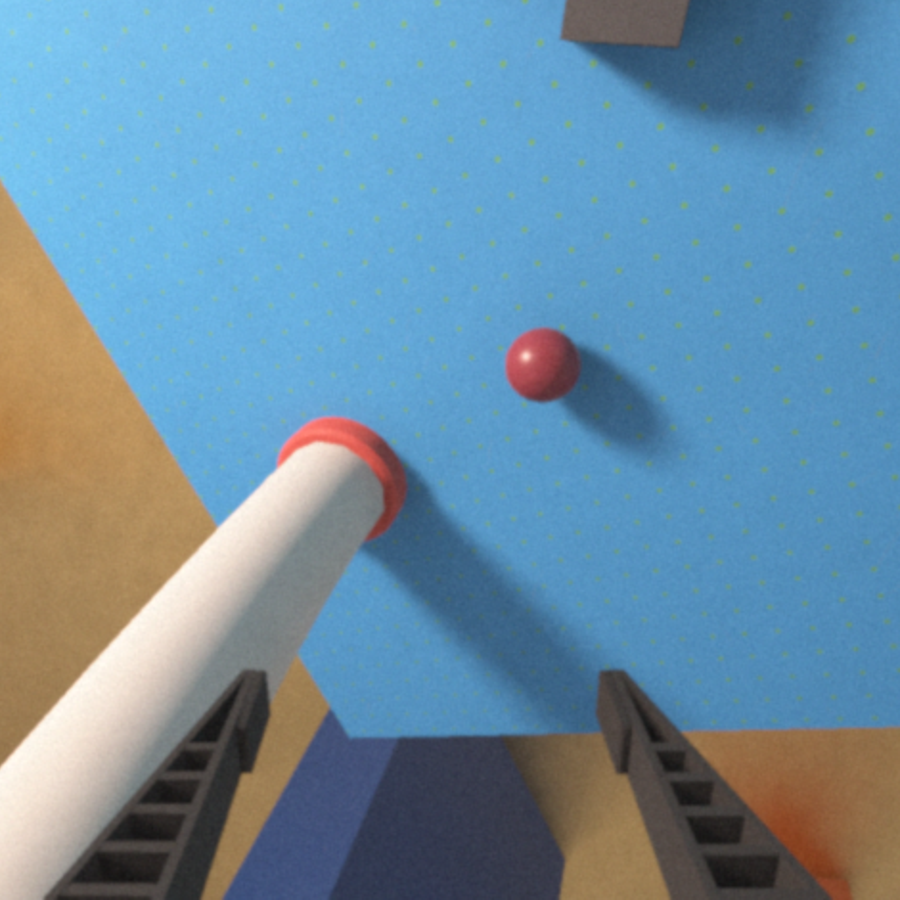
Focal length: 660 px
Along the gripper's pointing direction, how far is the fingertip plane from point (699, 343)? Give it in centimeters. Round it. 22
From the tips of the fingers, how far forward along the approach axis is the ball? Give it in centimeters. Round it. 21
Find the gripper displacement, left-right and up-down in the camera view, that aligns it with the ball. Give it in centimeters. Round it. right by 6, up by 3
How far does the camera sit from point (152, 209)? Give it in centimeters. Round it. 41
